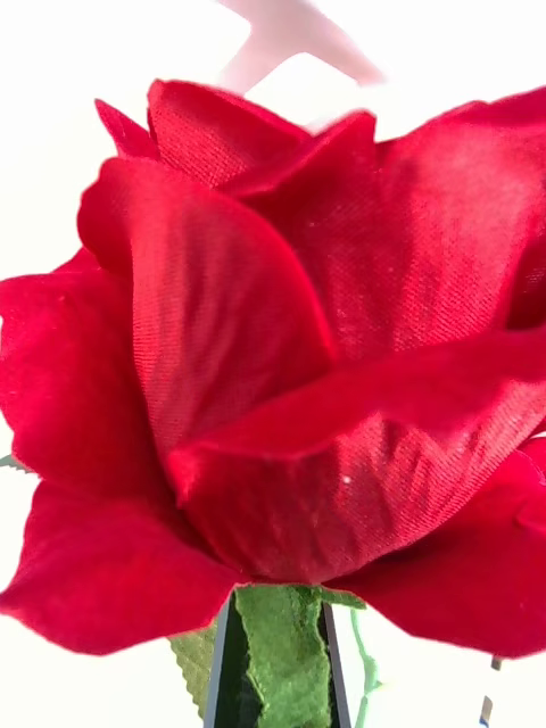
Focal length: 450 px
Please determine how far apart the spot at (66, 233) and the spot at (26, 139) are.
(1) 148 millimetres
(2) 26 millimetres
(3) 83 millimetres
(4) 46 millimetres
2
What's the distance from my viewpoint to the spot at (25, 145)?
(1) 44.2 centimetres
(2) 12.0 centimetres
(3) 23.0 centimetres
2
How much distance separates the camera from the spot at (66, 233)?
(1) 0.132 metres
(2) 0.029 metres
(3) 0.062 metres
1
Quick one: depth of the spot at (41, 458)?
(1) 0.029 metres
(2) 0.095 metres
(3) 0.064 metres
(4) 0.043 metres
3
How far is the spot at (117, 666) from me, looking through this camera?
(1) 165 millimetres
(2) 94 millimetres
1
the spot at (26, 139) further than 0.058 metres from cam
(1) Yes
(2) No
1
